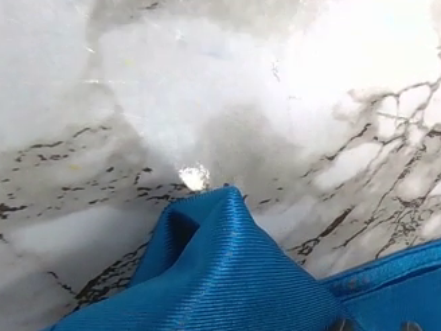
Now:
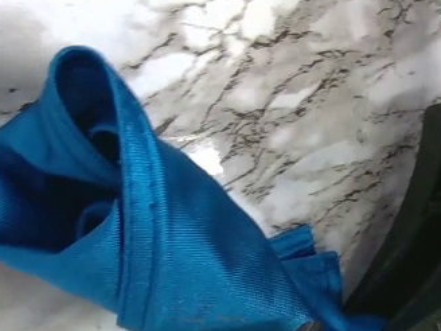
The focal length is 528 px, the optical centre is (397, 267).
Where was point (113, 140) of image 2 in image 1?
moved
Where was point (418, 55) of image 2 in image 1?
out of view
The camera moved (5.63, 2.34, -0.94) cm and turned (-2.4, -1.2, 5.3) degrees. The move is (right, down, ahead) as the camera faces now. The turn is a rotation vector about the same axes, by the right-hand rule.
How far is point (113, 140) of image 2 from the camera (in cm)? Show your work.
Match in image 1: it moved, so can't triangulate
Depth ≈ 12.4 cm
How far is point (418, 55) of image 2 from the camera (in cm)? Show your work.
Match in image 1: out of view, so can't triangulate
Depth ≈ 23.2 cm
